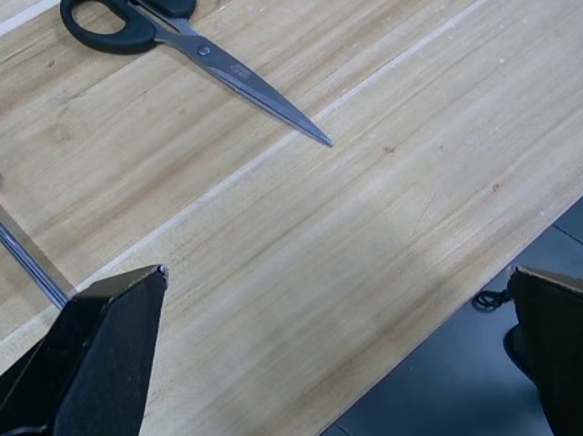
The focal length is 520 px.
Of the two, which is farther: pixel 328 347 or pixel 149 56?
pixel 149 56

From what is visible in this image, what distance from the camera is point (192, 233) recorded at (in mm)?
237

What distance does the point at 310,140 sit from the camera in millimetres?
259

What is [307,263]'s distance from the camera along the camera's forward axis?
0.770 ft

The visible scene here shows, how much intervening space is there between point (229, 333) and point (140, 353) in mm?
137

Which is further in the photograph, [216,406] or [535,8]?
[535,8]

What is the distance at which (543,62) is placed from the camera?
284mm

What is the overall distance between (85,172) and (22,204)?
1.23 inches

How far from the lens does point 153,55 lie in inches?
10.74

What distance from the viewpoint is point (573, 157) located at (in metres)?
0.260

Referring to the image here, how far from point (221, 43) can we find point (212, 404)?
0.183 metres

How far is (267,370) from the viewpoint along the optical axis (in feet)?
0.704

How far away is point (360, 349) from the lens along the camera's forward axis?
21.9 centimetres

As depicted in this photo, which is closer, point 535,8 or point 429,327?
point 429,327

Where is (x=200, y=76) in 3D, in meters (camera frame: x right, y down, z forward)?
(-0.046, -0.072, 0.269)

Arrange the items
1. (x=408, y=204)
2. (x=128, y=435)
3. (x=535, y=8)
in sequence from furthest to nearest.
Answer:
(x=535, y=8)
(x=408, y=204)
(x=128, y=435)

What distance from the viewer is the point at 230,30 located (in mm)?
283

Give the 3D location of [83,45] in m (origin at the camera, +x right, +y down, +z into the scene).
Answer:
(-0.108, -0.090, 0.276)

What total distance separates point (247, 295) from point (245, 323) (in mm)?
12

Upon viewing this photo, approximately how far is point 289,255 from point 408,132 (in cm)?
8.9

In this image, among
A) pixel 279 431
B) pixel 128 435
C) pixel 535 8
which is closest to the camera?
pixel 128 435

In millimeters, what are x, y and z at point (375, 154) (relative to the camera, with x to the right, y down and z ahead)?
(41, -31, 258)
